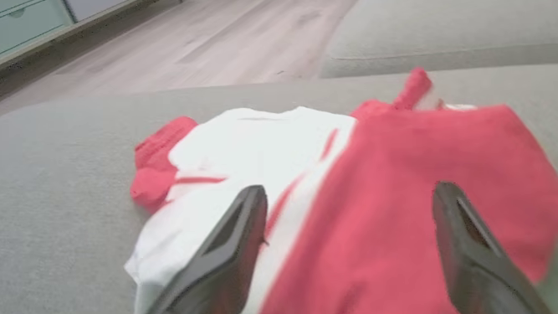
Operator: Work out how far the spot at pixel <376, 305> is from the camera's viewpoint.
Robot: The spot at pixel <376, 305> sits about 11.6 cm away.
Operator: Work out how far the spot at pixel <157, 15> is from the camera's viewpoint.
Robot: The spot at pixel <157, 15> sits about 285.9 cm away.
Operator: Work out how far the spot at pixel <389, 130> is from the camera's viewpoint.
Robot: The spot at pixel <389, 130> sits about 16.1 cm away.
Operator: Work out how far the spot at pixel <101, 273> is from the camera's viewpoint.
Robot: The spot at pixel <101, 273> sits about 24.4 cm away.
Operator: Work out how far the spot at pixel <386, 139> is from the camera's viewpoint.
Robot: The spot at pixel <386, 139> sits about 15.8 cm away.
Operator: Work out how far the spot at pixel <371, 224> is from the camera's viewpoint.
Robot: The spot at pixel <371, 224> sits about 13.6 cm away.
